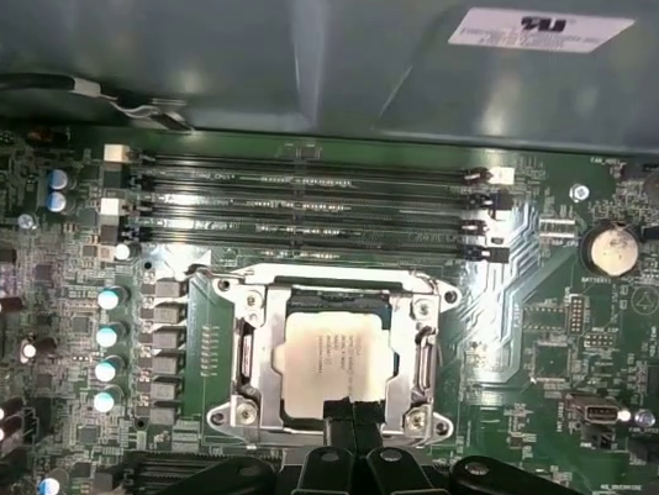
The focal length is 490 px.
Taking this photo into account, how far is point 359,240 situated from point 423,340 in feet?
0.16

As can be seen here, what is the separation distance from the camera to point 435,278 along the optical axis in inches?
8.19

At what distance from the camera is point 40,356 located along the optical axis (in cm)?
20.4

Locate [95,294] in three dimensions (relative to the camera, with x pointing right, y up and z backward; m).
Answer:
(-0.099, -0.020, -0.204)

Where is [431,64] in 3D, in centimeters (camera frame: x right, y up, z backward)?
(2.4, 4.4, -11.6)

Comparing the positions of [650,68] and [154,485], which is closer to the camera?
[650,68]

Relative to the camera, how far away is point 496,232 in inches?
7.61

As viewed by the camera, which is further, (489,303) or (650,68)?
(489,303)

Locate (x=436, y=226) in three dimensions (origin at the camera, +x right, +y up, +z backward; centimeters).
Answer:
(4.5, 0.9, -20.5)

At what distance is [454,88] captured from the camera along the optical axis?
0.442 ft

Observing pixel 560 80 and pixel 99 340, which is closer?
pixel 560 80

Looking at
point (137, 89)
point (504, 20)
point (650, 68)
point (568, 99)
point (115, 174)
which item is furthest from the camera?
point (115, 174)

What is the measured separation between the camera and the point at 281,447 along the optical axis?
205mm

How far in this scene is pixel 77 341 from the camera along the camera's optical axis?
204mm

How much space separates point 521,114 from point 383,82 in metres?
0.06

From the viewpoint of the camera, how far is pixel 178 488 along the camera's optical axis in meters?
0.10

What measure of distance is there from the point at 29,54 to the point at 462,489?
15.6 centimetres

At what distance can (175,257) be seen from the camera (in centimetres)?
20.4

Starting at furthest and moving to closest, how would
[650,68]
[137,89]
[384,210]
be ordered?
[384,210] > [137,89] > [650,68]

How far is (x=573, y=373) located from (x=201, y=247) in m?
0.17

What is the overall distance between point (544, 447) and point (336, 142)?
16.0 centimetres

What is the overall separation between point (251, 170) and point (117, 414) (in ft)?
0.39

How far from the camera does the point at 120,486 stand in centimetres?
19.2
